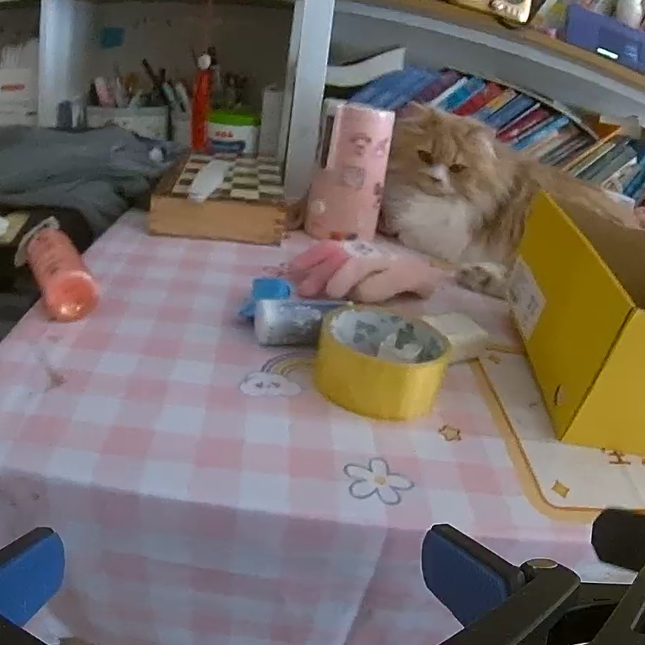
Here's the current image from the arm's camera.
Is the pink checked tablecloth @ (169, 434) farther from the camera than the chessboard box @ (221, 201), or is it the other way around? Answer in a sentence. The chessboard box lies farther out.
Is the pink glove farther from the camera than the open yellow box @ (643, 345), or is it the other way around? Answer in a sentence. The pink glove lies farther out.
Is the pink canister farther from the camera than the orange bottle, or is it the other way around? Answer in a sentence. The pink canister lies farther out.
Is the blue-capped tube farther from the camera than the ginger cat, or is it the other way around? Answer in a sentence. The ginger cat lies farther out.
